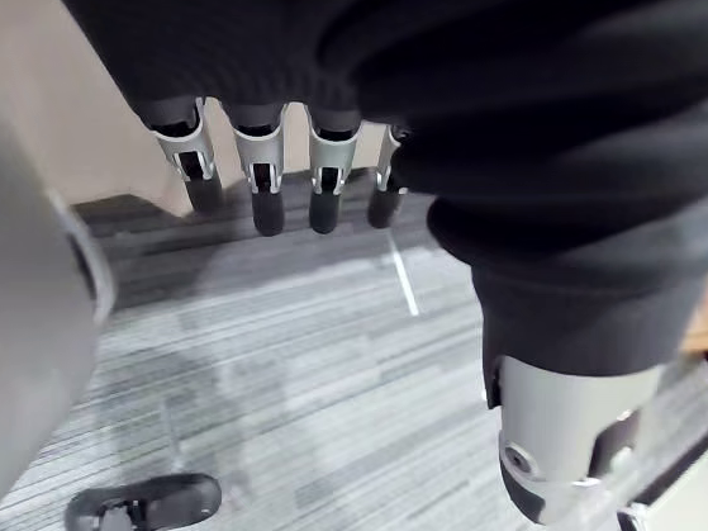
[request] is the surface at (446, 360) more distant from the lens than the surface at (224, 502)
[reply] Yes
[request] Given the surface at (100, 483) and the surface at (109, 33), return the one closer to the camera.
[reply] surface at (109, 33)
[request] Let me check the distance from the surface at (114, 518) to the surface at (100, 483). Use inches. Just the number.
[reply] 1.8
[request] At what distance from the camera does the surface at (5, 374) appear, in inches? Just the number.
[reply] 5.5
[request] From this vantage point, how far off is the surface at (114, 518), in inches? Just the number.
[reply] 17.4
